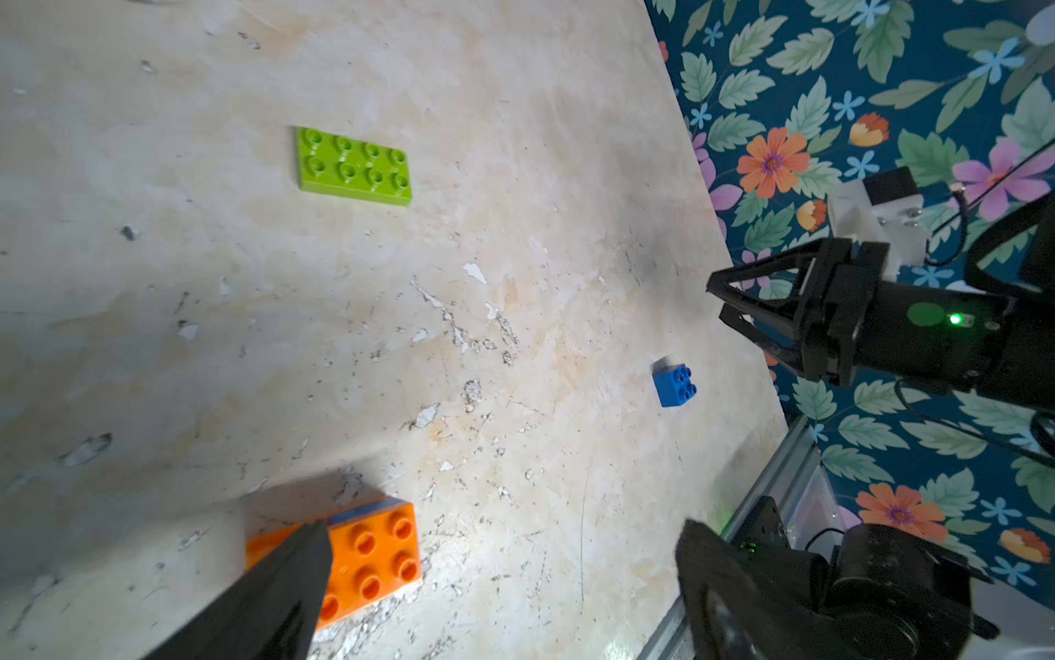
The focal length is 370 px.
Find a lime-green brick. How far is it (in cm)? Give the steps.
Location: (346, 168)
Edge pixels: (349, 197), (357, 141)
Span in the image = sqrt((357 - 349)**2 + (197 - 141)**2) = 57 px
Actual span ~ 3.3 cm
Depth = focal length * actual span / span in the image = 370 * 3.3 / 57 = 21.4 cm
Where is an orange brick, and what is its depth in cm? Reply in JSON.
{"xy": [375, 567], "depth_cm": 15.4}
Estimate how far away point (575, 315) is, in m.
0.32
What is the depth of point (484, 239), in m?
0.28
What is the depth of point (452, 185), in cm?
27.1
